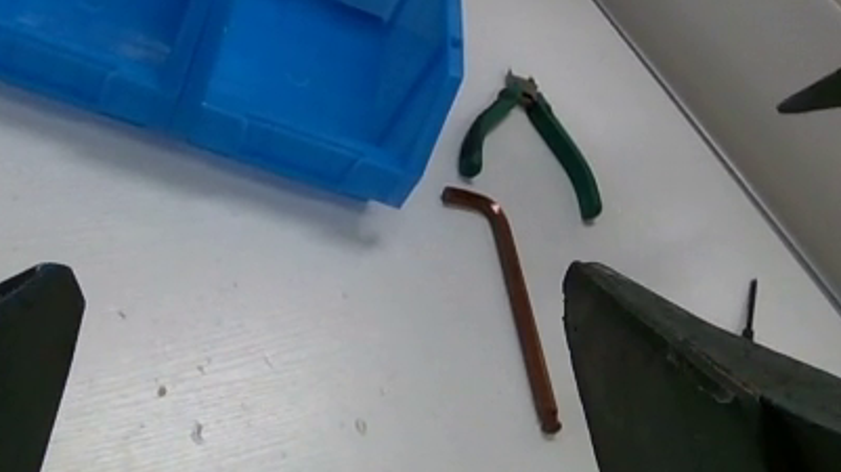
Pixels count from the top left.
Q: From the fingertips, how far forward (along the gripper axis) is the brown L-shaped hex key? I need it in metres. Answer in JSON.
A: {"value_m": 0.276}
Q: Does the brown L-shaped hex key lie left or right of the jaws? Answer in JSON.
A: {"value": "right"}
